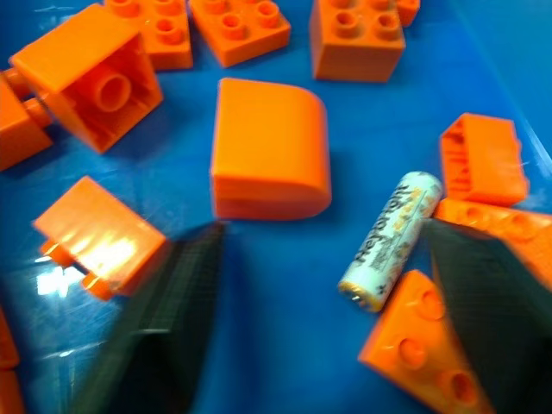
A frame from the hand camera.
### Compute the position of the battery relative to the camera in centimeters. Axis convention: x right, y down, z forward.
[3.5, 1.0, 10.2]

